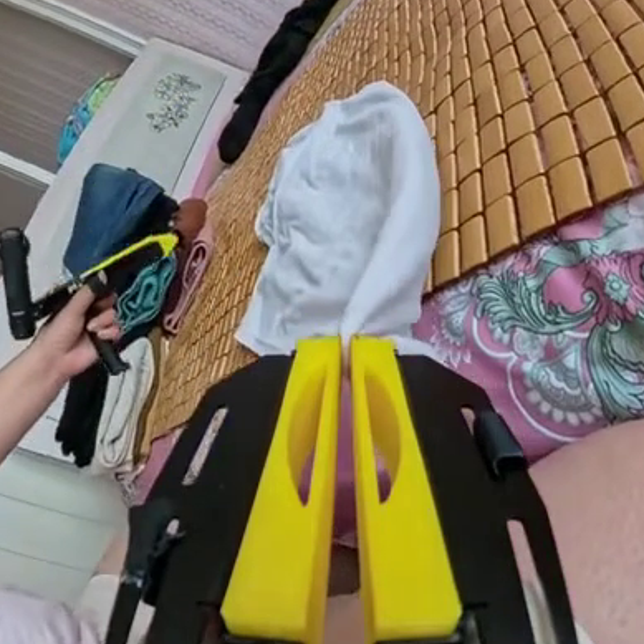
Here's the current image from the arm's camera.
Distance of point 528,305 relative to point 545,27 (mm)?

218 millimeters

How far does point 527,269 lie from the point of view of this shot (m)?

0.228 meters

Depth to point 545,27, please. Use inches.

10.7 inches

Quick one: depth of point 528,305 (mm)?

218 millimeters

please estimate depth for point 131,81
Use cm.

174.7 centimeters

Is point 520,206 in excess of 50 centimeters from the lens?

No

